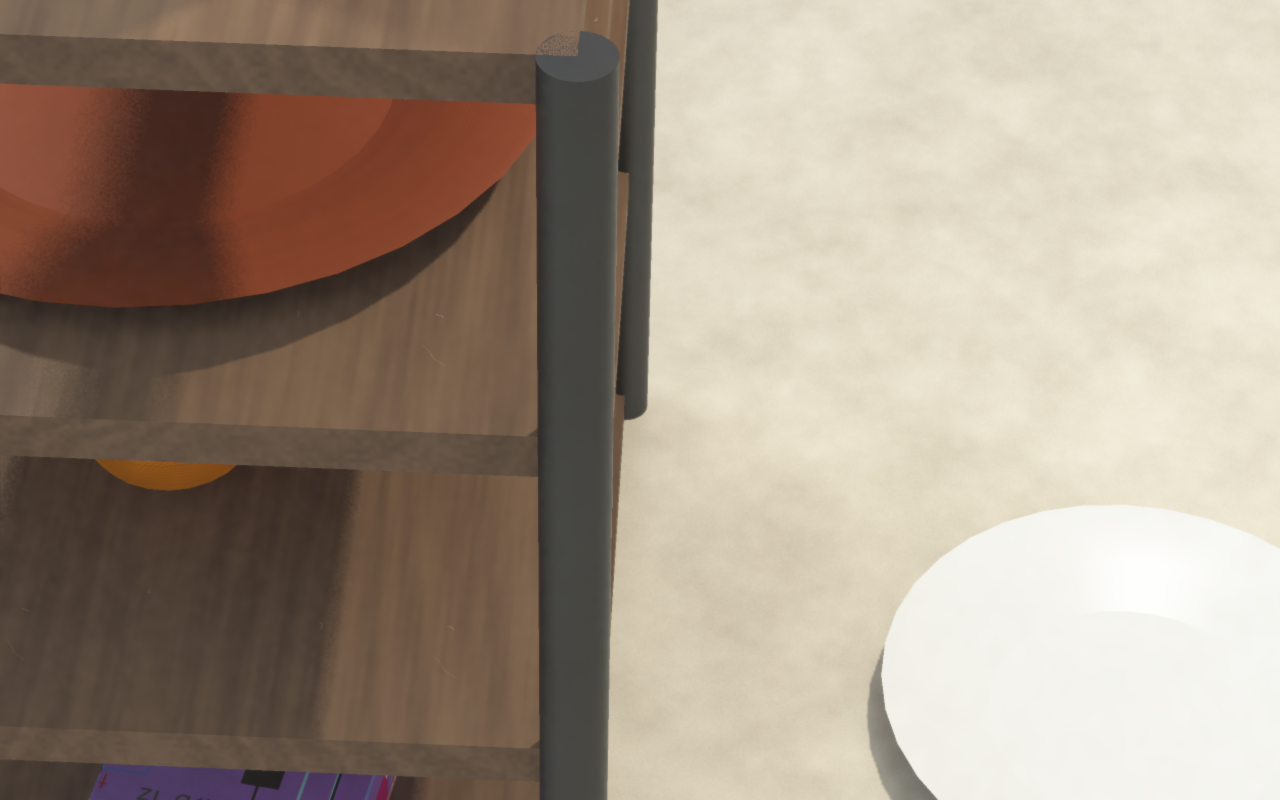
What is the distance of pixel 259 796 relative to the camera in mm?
1129

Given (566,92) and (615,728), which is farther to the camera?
(615,728)

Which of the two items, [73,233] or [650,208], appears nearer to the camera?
[73,233]

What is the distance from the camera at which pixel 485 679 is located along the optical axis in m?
1.03

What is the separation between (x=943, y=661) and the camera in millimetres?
1412

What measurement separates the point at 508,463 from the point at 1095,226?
30.73 inches

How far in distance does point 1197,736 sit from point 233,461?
60.1 centimetres

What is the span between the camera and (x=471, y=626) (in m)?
1.05

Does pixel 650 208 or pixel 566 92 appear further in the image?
pixel 650 208

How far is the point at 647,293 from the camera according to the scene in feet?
4.89

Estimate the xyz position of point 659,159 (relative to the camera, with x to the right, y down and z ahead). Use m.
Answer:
(0.010, -0.126, 1.683)

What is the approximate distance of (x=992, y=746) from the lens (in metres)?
1.39

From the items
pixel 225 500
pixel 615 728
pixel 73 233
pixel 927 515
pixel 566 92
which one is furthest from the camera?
pixel 927 515

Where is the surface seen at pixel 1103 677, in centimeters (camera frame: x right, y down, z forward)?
(20.4, 12.2, 141.8)

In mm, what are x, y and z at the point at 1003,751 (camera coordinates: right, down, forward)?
(156, 151, 1386)

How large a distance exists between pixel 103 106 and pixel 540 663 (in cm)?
22.6

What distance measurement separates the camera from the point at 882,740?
1.40 metres

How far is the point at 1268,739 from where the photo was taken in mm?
1393

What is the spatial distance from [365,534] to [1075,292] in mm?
625

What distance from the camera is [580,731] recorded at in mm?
989

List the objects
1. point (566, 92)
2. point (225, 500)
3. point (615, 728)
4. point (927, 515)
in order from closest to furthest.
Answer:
point (566, 92), point (225, 500), point (615, 728), point (927, 515)

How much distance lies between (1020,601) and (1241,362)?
211 mm

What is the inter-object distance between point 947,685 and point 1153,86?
0.47m
